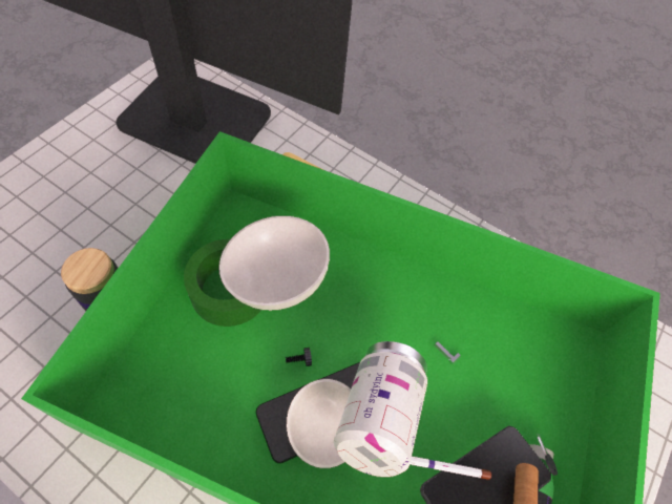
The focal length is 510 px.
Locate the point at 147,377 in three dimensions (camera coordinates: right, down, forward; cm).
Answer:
(-23.7, 15.8, 64.5)

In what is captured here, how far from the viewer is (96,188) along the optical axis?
2.599ft

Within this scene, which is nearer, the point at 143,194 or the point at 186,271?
the point at 186,271

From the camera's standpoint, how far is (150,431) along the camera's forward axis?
0.613m

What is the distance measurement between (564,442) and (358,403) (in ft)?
0.986

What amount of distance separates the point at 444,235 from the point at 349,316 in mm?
170

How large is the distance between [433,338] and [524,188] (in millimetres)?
1117

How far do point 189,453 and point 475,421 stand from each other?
0.350m

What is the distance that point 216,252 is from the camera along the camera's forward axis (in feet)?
2.275

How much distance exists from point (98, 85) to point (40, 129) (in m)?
0.251

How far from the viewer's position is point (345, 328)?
69.7 centimetres

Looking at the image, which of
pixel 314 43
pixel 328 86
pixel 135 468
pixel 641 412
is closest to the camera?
pixel 641 412

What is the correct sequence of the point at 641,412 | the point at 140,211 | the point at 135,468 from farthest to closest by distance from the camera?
the point at 140,211, the point at 135,468, the point at 641,412

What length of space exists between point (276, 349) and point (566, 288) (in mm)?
389

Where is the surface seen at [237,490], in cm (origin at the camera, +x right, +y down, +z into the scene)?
(-11.2, 27.3, 58.6)

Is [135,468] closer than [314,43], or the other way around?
[135,468]

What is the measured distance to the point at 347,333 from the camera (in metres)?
0.694

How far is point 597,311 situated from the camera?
2.253 feet

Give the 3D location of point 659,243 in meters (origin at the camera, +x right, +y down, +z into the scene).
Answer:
(0.996, -0.027, 1.580)

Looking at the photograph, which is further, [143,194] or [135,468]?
[143,194]

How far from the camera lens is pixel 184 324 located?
2.245 feet

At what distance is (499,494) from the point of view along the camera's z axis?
54.8 centimetres

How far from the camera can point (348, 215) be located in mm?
736
